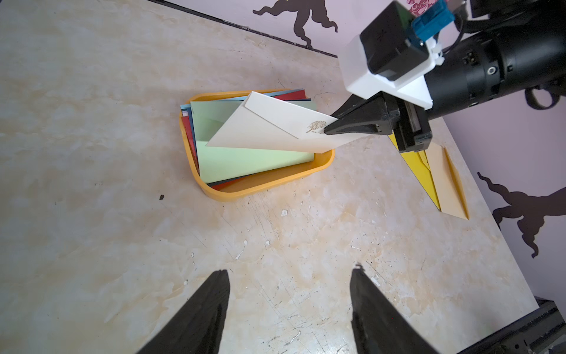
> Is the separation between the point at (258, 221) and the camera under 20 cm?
nope
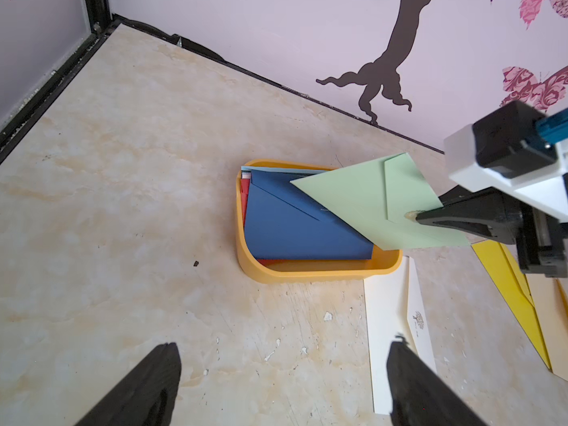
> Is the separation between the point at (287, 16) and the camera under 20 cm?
nope
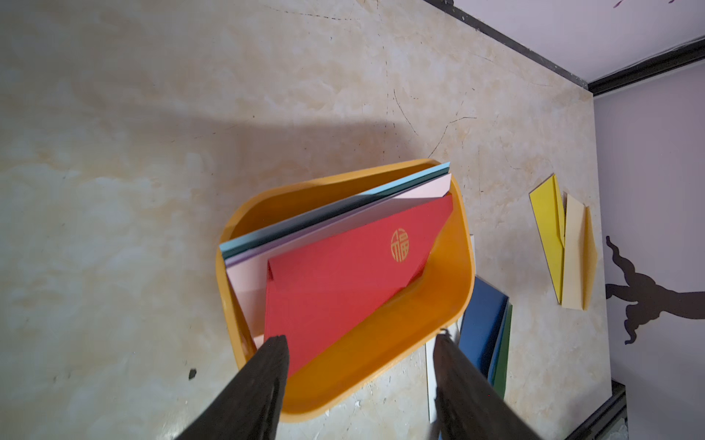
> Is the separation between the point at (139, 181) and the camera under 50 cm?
yep
